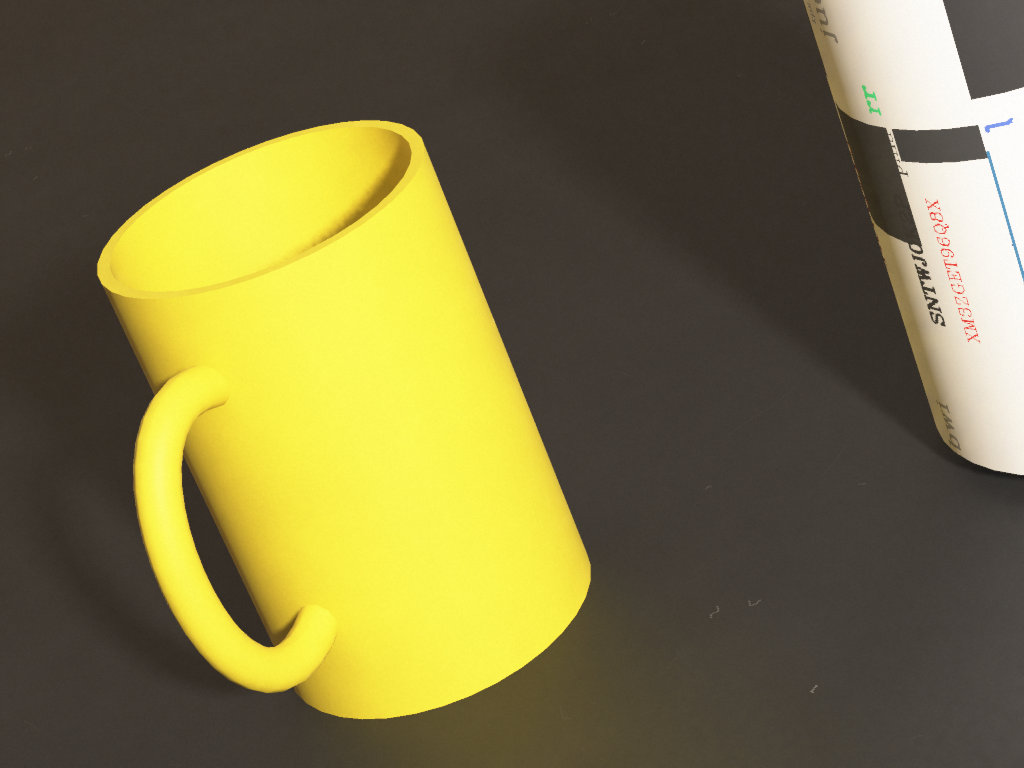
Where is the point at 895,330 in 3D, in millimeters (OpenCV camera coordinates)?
(99, -14, 657)

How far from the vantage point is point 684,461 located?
63.7cm

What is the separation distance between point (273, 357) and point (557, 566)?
0.092 metres

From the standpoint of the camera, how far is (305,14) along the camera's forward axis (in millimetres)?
1059

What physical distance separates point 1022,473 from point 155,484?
7.55 inches

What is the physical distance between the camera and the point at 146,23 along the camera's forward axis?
1127 mm

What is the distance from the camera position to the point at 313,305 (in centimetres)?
53.4

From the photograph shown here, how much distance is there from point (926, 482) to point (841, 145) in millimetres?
199

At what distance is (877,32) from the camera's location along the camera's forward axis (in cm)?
52.2

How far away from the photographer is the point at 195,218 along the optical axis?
595 mm

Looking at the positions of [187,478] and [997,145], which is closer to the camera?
[997,145]

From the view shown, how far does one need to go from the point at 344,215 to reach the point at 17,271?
34.2 centimetres

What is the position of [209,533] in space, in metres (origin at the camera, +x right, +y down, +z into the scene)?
(-0.082, 0.040, 0.691)

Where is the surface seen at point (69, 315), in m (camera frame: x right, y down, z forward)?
(-0.149, -0.023, 0.862)

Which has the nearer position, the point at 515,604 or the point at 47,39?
the point at 515,604

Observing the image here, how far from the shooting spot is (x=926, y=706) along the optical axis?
51.9 cm

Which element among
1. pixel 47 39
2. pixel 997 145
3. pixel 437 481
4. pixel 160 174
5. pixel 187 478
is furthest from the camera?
pixel 47 39

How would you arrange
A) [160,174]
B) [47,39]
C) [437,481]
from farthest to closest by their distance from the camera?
1. [47,39]
2. [160,174]
3. [437,481]

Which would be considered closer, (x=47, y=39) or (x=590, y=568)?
(x=590, y=568)

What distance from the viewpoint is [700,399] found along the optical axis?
26.04 inches

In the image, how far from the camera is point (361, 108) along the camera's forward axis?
93.8cm

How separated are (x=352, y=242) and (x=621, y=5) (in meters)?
0.425

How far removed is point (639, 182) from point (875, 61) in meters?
0.269
